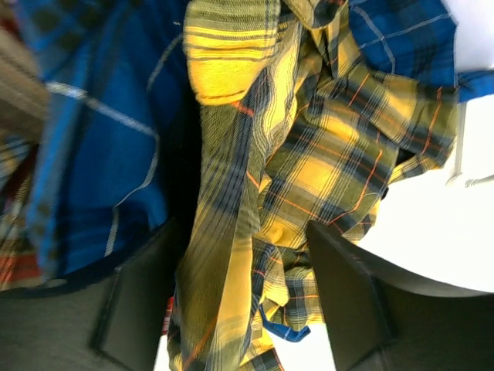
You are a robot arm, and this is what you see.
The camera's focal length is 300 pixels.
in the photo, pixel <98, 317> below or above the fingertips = below
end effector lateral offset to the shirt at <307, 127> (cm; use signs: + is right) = +8.9
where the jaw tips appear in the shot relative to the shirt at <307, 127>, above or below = below
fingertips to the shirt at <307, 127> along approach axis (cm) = 28.0
